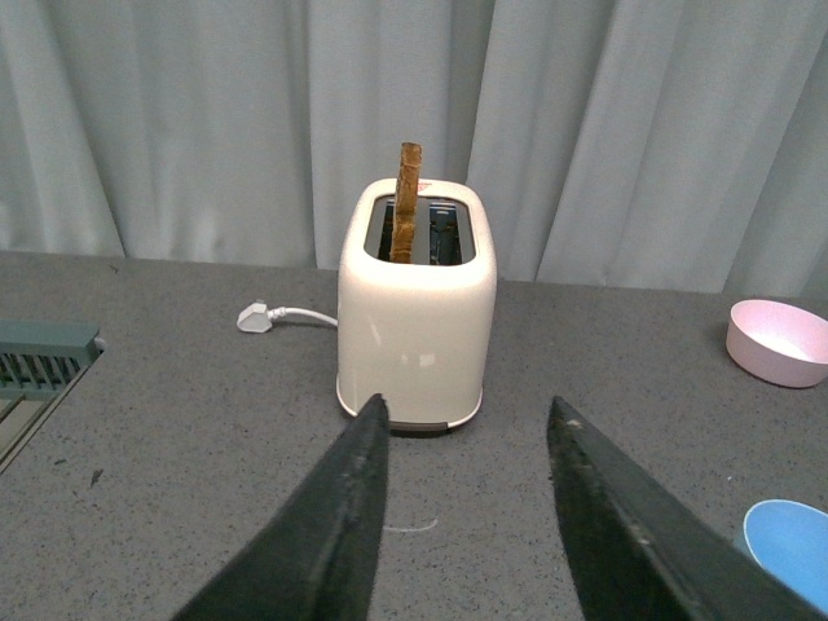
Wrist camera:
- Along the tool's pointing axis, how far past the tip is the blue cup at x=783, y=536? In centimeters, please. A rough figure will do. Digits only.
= 14
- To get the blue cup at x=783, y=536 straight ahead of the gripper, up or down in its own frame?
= down
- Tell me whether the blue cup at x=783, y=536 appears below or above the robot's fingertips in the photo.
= below
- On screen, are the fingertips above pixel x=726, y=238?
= no
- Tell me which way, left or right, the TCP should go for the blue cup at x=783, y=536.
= right
